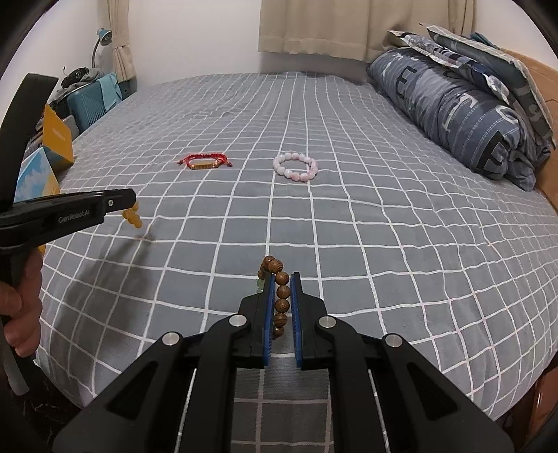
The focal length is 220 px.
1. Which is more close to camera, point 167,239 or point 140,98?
point 167,239
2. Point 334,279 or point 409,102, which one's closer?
point 334,279
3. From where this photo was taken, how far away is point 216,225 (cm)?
approx. 23.0 centimeters
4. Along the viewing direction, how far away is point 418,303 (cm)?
approx. 16.7 centimeters
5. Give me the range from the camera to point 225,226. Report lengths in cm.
approx. 22.9 centimeters
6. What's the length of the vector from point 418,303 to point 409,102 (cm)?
approx. 77.1 centimeters
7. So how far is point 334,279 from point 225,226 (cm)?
approx. 12.7 centimeters
